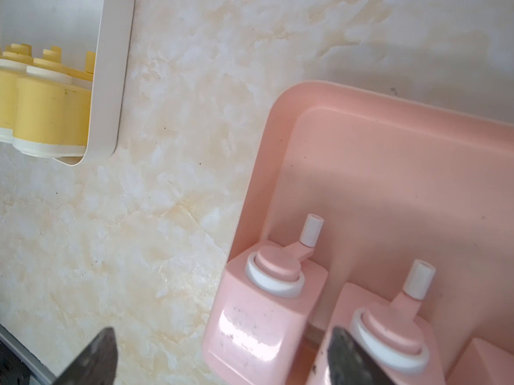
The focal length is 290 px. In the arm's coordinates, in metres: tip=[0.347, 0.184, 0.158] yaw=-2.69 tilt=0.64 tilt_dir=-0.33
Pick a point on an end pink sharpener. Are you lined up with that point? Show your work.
End pink sharpener: at (271, 282)
Where the gripper would land if lowered straight down: (289, 275)
Gap right in the image: about -0.008 m
Gap up in the image: about -0.004 m
Image right, in the arm's axes = (cos(yaw), sin(yaw)) = (cos(-2.69), sin(-2.69)) = (-0.900, -0.436)
Image up, in the arm's axes = (-sin(yaw), cos(yaw)) = (0.436, -0.900)
Move = gap right * image right + gap up * image up = -0.008 * (-0.900, -0.436) + (-0.004) * (0.436, -0.900) = (0.005, 0.007) m
Target = tip + move = (0.347, 0.184) + (0.005, 0.007) = (0.352, 0.191) m
Distance to move = sqrt(0.005^2 + 0.007^2) = 0.009 m
Lined up (within 0.02 m)? 0.009 < 0.02, so yes
